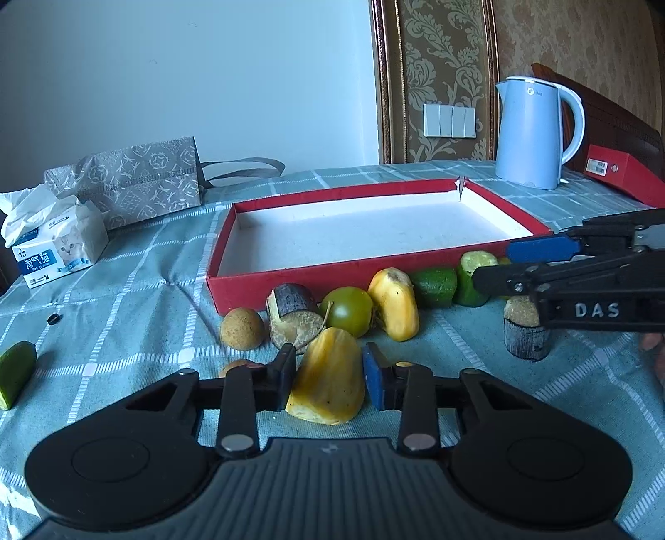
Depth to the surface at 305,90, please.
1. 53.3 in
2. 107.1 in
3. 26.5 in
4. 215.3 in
3. 26.5 in
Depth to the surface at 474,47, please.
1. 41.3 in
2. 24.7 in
2. 24.7 in
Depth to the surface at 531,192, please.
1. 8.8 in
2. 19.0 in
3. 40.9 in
2. 19.0 in
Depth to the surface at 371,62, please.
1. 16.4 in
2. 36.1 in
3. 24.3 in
3. 24.3 in
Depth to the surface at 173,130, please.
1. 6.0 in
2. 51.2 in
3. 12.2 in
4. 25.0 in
4. 25.0 in
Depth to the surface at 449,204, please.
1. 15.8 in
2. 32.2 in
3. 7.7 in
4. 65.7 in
1. 15.8 in
